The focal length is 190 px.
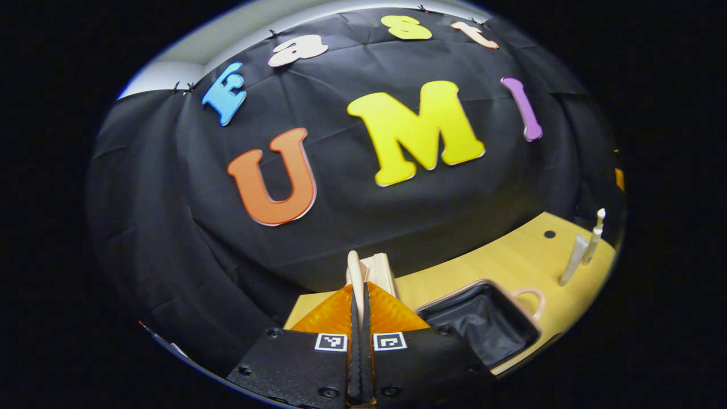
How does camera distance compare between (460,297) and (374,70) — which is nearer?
(460,297)

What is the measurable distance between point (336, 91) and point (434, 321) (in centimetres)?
74.9

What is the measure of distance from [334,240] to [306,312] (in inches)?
11.79

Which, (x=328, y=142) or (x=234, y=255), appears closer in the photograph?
(x=328, y=142)

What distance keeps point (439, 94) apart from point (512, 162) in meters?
0.35

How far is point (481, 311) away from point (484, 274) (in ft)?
0.53

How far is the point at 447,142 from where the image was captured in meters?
0.45

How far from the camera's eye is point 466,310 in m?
0.32

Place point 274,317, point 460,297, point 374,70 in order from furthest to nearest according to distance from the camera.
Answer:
1. point 274,317
2. point 374,70
3. point 460,297

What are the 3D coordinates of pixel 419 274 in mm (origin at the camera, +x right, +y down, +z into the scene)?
(191, 251, 547)

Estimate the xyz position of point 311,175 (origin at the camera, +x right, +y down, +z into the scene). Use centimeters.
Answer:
(-14.7, -10.7, 50.7)

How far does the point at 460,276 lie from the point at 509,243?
0.24 metres

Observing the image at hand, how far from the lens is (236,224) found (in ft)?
1.78

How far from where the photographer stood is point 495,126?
41.6 centimetres

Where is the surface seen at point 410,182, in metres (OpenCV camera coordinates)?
(0.134, -0.080, 0.485)

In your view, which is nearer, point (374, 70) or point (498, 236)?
point (374, 70)

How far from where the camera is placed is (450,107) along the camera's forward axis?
1.367 ft

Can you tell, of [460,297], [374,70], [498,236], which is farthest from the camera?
[498,236]

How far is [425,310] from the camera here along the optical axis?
336 mm

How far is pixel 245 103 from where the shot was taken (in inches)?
18.25

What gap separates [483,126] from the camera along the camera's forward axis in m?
0.42

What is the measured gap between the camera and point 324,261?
564mm

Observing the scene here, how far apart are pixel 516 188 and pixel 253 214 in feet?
3.03
